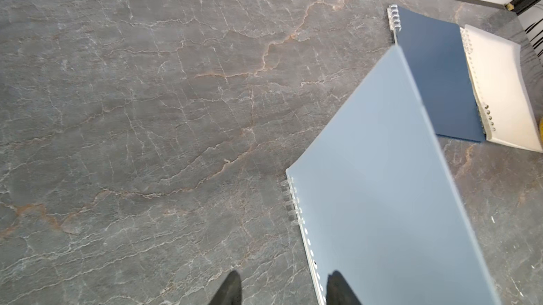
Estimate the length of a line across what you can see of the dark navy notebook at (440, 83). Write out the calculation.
Actual size ≈ 21.0 cm
Edges: (424, 15), (453, 137)
Apparent size = √((453 - 424)² + (137 - 15)²) = 125 px
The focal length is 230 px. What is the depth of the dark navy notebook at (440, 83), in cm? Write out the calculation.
Distance = focal length · actual size / apparent size = 230 · 21.0 / 125 = 38.6 cm
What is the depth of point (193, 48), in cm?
25.7
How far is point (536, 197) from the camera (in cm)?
37.4
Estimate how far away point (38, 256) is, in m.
0.170
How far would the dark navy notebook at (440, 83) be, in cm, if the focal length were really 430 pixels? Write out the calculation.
Distance = focal length · actual size / apparent size = 430 · 21.0 / 125 = 72.2 cm
